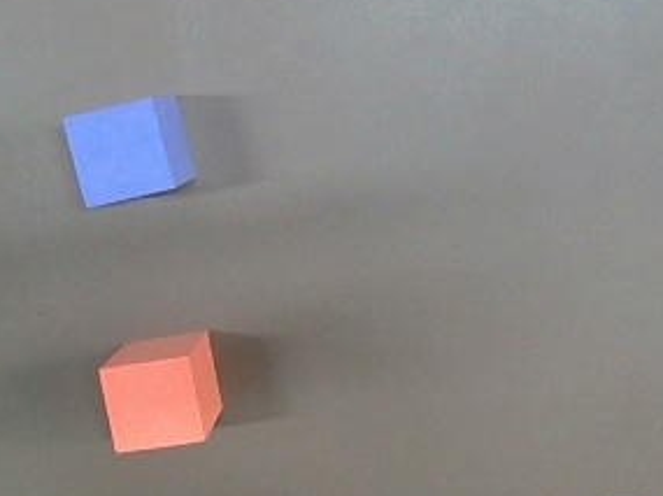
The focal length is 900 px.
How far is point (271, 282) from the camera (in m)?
0.656
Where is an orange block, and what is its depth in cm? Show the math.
Position in the image: (161, 387)
Edges: (106, 401), (216, 383)
Size in the image = sqrt((216 - 106)^2 + (401 - 383)^2) = 111 px
True size ≈ 7.5 cm
Depth = focal length * true size / size in the image = 900 * 7.5 / 111 = 60.8 cm
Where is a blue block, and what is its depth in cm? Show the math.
Position in the image: (129, 147)
Edges: (76, 162), (187, 138)
Size in the image = sqrt((187 - 76)^2 + (162 - 138)^2) = 114 px
True size ≈ 7.3 cm
Depth = focal length * true size / size in the image = 900 * 7.3 / 114 = 57.6 cm
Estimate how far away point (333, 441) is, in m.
0.676
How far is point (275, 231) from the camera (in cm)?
64.9
